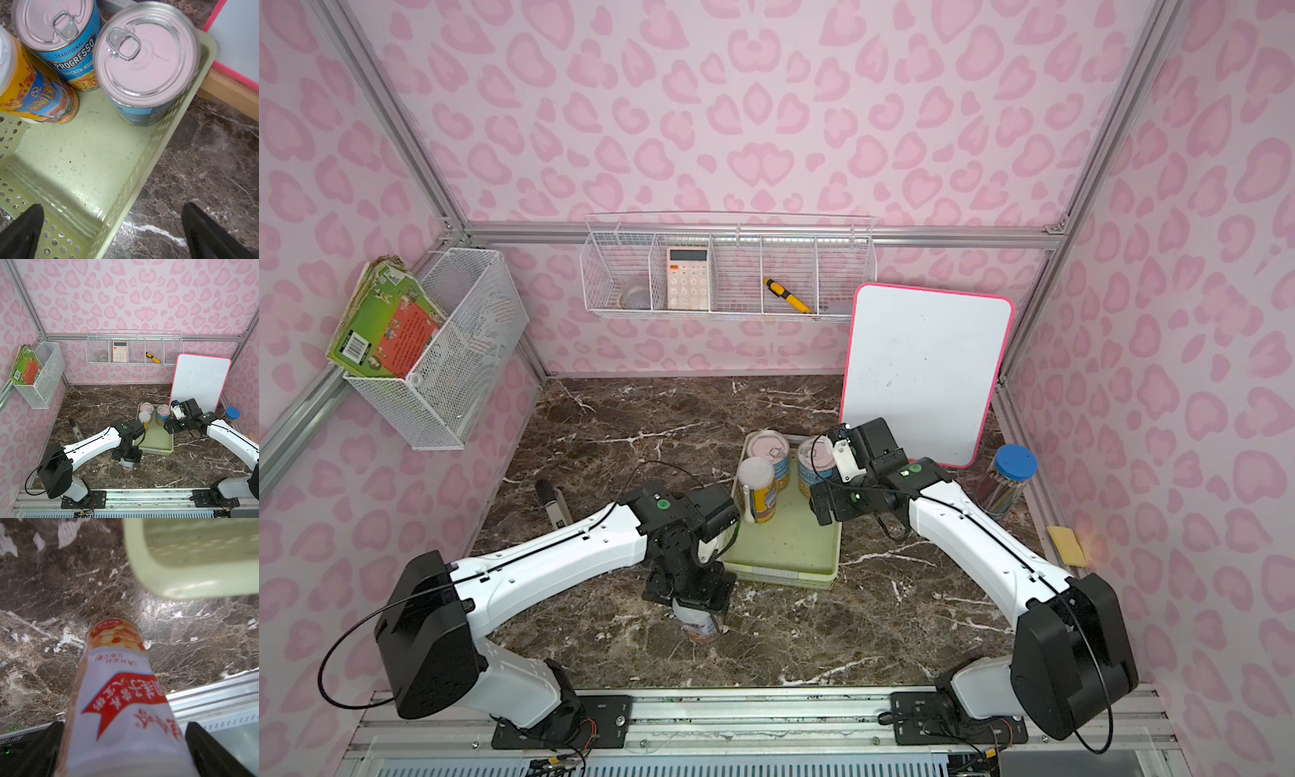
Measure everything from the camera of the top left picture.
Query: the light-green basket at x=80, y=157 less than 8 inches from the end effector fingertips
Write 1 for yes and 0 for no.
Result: 1
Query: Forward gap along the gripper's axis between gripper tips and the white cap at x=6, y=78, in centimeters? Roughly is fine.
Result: It's 5 centimeters.
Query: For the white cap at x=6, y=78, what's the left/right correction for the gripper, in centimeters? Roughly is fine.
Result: 8 centimeters to the left, more or less.
